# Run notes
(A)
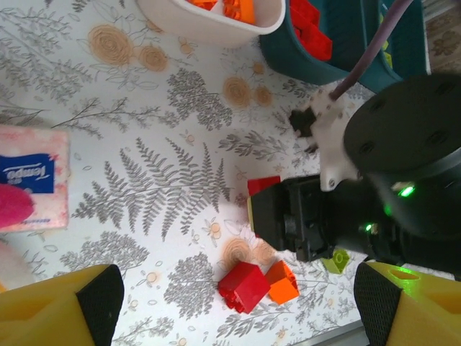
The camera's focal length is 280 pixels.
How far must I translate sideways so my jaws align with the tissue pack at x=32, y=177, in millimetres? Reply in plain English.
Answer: That's 144 mm left.
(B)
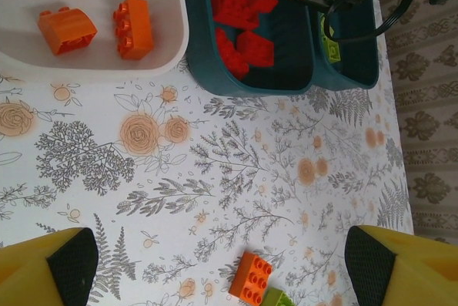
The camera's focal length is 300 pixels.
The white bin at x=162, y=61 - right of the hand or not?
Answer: No
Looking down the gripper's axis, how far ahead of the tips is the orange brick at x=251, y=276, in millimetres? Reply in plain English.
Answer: 154 mm along the approach axis.
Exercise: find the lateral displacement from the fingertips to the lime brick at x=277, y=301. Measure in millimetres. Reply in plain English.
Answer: About 69 mm right, I think.
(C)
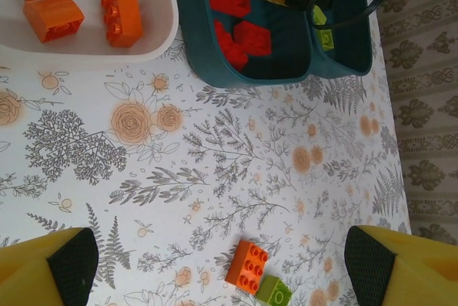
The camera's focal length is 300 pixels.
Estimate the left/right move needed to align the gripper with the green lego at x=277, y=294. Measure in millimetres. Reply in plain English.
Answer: Best guess: 71 mm right.
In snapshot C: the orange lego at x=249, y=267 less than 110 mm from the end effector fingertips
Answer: No
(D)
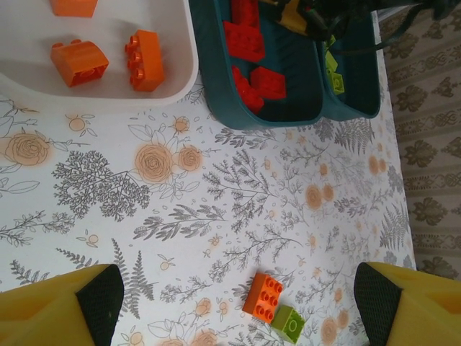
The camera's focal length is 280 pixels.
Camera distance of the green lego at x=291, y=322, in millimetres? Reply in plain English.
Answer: That's 352 mm.
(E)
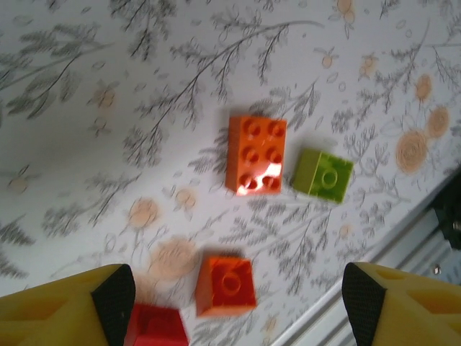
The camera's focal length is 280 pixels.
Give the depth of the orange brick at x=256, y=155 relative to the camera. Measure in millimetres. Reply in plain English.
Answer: It's about 170 mm away.
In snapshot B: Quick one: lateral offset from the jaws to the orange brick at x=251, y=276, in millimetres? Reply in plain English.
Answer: 37 mm right.
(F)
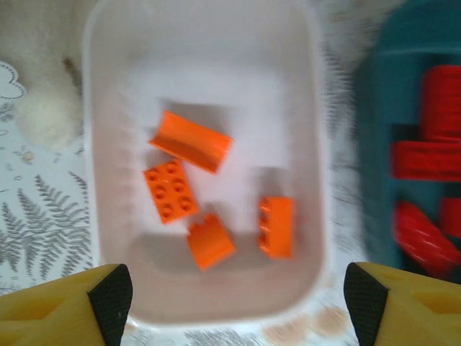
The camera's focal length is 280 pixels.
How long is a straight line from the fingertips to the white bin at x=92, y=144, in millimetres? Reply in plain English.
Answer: Close to 142 mm.
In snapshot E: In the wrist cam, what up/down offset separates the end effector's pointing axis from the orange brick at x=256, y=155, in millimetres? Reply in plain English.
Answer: Nudge it 8 mm up.
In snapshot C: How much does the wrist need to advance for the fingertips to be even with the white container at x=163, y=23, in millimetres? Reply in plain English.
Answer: About 205 mm, forward only.
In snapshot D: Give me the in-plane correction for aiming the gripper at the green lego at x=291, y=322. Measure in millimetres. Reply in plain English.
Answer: 71 mm right and 251 mm down, roughly.
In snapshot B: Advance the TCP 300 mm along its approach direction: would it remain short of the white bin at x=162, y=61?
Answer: No
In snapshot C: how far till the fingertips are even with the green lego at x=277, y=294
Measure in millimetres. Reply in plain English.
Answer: Approx. 163 mm.
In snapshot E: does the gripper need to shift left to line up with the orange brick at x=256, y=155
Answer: No
